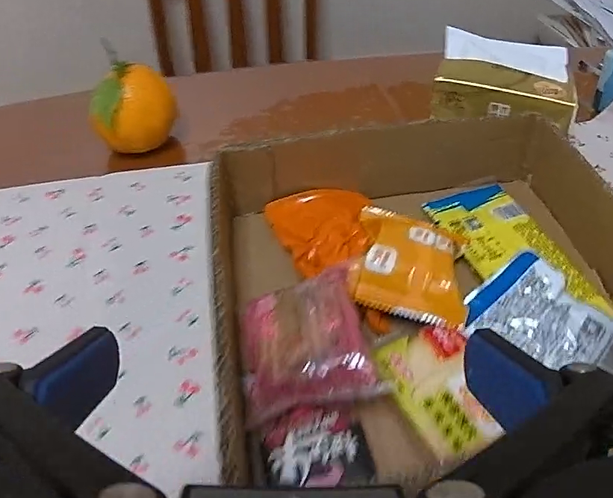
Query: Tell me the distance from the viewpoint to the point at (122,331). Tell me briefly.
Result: About 346 millimeters.
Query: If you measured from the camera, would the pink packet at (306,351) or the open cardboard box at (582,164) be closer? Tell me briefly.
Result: the pink packet
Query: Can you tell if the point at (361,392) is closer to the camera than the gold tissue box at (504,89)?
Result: Yes
